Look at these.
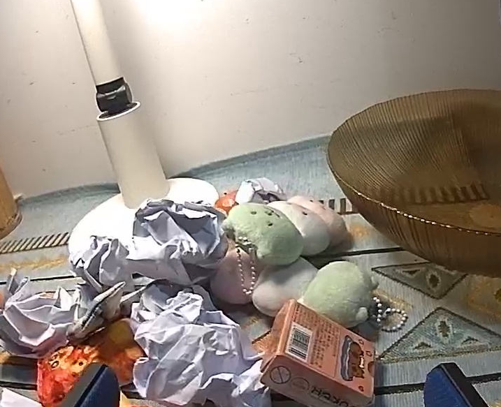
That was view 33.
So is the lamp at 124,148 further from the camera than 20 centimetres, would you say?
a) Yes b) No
a
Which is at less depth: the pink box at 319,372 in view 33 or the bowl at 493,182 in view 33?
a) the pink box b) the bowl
a
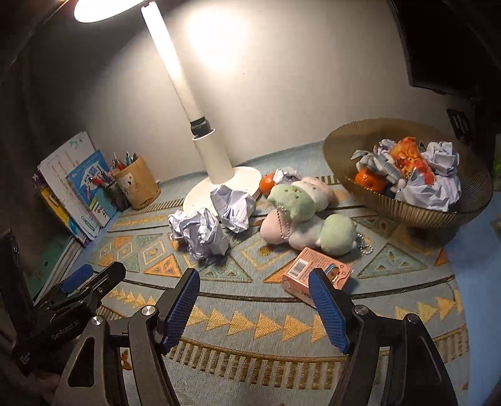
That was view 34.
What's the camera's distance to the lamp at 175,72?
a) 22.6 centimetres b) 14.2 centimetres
a
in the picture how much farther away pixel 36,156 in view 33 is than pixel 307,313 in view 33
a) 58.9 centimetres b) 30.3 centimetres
b
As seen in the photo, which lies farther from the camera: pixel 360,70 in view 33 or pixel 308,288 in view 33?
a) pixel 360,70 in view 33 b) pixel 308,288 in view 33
a
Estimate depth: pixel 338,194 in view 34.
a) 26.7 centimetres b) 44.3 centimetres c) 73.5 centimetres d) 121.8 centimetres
a
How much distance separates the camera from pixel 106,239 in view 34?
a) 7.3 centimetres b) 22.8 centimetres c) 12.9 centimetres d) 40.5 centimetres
d
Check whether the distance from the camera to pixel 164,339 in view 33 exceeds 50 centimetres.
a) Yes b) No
b
